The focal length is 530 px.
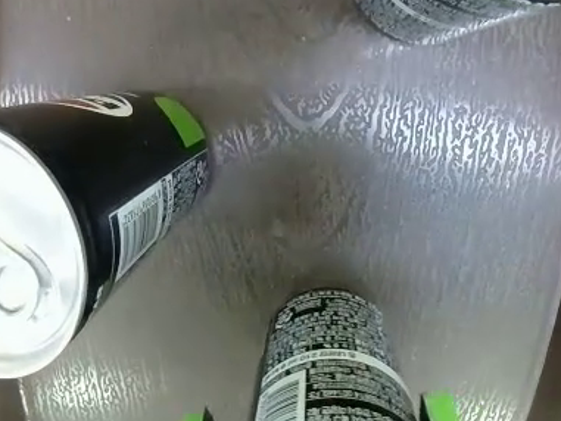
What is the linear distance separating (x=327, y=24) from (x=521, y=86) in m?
0.077

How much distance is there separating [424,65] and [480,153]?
4.0 centimetres

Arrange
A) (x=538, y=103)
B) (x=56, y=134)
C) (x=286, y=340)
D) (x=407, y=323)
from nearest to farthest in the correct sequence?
1. (x=56, y=134)
2. (x=286, y=340)
3. (x=538, y=103)
4. (x=407, y=323)

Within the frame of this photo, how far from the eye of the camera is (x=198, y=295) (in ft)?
0.710

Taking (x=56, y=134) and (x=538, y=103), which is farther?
(x=538, y=103)

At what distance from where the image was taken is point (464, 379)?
0.720 feet

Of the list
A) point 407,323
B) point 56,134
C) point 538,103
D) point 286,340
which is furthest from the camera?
point 407,323

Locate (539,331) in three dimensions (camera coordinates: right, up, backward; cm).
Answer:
(11.5, -5.1, -21.2)

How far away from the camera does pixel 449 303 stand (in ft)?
0.693

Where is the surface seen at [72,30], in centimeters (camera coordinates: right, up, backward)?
(-8.1, 7.3, -19.2)

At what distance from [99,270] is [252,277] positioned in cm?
12.2

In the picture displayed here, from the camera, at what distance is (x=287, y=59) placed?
19.1 centimetres

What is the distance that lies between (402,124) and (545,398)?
0.472 ft

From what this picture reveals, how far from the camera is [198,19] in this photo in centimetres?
18.9

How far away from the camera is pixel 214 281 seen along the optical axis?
0.703 feet

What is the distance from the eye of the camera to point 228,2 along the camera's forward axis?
18.7cm

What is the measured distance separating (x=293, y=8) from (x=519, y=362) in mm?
178

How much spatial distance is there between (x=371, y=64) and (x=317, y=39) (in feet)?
0.072

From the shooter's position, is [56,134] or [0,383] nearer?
[56,134]

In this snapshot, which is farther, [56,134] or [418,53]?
[418,53]

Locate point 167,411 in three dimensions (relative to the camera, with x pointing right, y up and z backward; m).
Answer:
(-0.054, -0.093, -0.232)

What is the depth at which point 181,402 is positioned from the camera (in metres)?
0.230

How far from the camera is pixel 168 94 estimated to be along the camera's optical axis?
0.197 m
